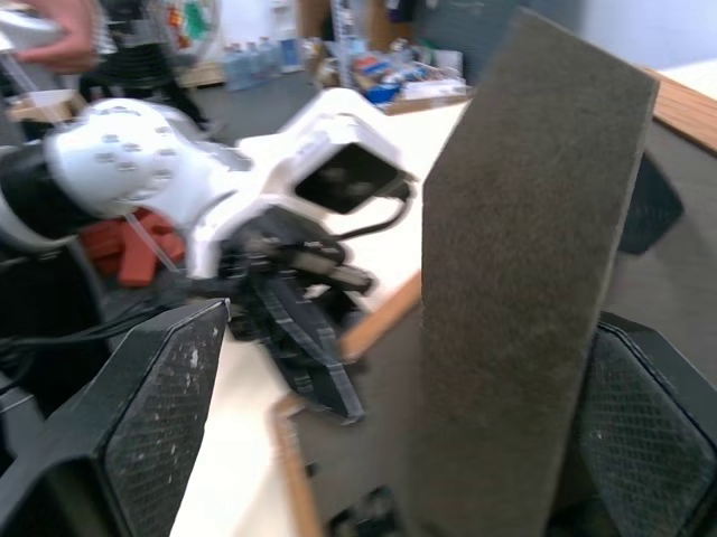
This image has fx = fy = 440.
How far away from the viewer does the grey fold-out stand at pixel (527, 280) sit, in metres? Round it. 0.08 metres, roughly.
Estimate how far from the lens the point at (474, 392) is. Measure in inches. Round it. Maybe 4 inches.
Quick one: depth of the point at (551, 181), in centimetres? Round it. I'd say 8 centimetres.
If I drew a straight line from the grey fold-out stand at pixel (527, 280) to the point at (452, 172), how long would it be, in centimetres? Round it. The distance is about 3 centimetres.
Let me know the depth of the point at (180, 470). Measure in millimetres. 75 millimetres from the camera.
